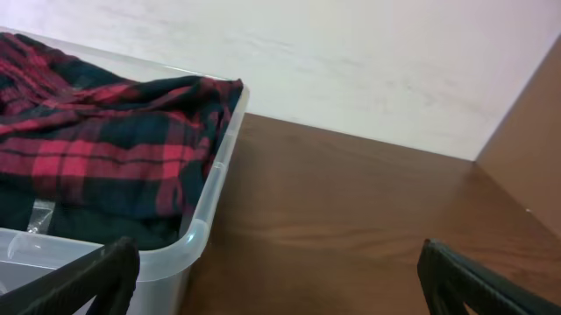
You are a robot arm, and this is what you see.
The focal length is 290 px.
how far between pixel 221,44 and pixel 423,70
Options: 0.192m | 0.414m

0.414m

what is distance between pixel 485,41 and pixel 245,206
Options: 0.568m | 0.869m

0.568m

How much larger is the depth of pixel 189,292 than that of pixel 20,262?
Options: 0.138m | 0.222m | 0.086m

0.138m

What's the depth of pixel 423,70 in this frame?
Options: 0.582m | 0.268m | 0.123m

0.582m

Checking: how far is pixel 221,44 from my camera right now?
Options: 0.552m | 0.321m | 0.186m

0.552m

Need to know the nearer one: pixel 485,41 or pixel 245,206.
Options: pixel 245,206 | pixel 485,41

pixel 245,206

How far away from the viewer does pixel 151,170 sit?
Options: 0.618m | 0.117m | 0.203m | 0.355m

0.203m

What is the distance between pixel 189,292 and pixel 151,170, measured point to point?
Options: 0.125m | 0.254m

0.125m

